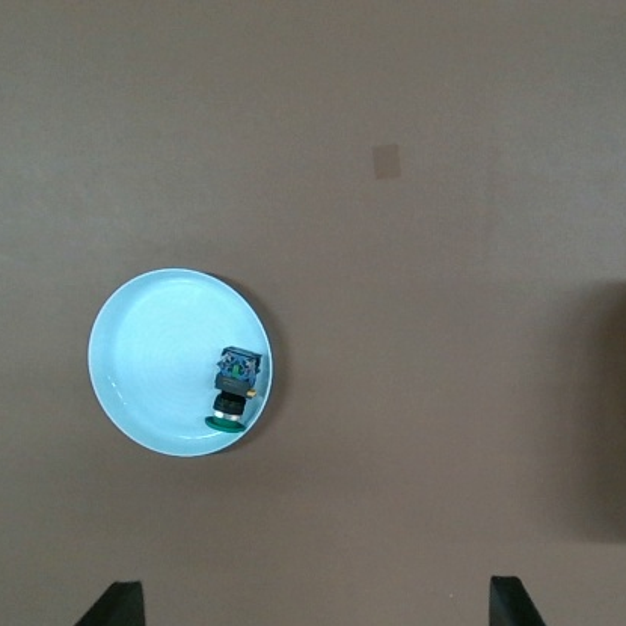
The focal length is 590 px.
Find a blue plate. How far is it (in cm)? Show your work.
Pixel: (163, 328)
Endpoints: (181, 269), (181, 454)
Apparent size = 454 − 269 = 185 px
Real size ≈ 18.3 cm
Depth = focal length × real size ÷ apparent size = 590 × 18.3 ÷ 185 = 58.4 cm
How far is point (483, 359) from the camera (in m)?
0.55
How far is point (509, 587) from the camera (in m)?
0.14
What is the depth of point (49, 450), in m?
0.61
